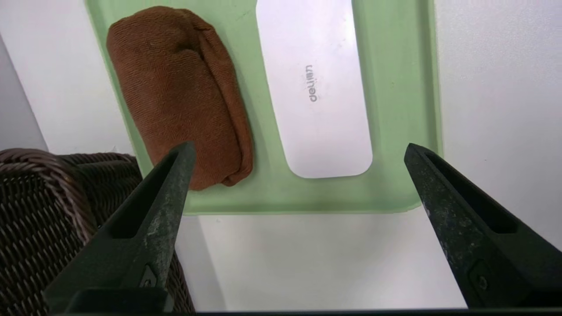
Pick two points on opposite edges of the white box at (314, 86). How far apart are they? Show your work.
Real size ≈ 5.8 cm
Endpoints: (270, 92), (361, 80)
Apparent size = √((361 - 270)² + (92 - 80)²) = 92 px
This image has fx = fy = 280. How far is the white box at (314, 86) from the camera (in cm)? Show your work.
Depth = focal length · real size / apparent size = 280 · 5.8 / 92 = 17.7 cm
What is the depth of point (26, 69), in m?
0.33
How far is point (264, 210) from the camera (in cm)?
25.4
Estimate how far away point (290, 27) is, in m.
0.17
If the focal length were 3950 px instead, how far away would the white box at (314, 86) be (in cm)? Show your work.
Depth = focal length · real size / apparent size = 3950 · 5.8 / 92 = 249.0 cm
